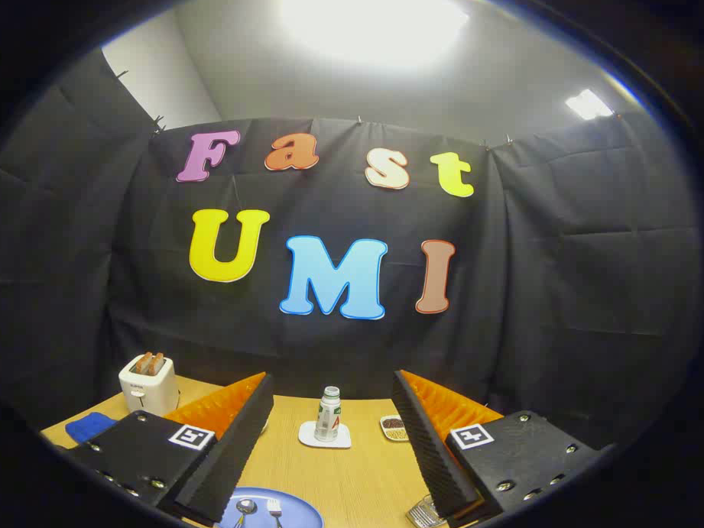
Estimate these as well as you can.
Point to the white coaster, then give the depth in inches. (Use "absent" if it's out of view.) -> (341, 440), 18.9 inches
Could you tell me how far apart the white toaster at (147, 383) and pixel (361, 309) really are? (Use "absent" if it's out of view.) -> About 26.5 inches.
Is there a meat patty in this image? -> No.
